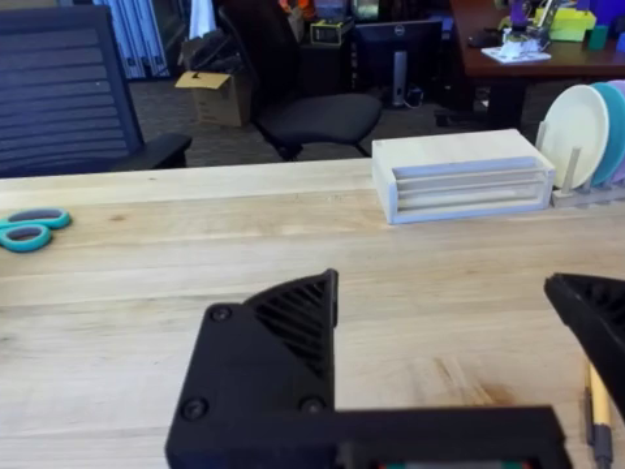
| nearer of the spot at pixel (366, 164) and the spot at pixel (343, 112) | spot at pixel (366, 164) |
| closer one (the spot at pixel (152, 447), the spot at pixel (55, 356)) | spot at pixel (152, 447) |
| the spot at pixel (343, 112) → the spot at pixel (54, 216) length (mm) | 1262 |
| depth to the spot at pixel (54, 216) (mm) | 531 |
| the spot at pixel (181, 237) vs the spot at pixel (83, 388) farther | spot at pixel (181, 237) |
| the spot at pixel (152, 447)–the spot at pixel (83, 388) distance (mm) | 78 |
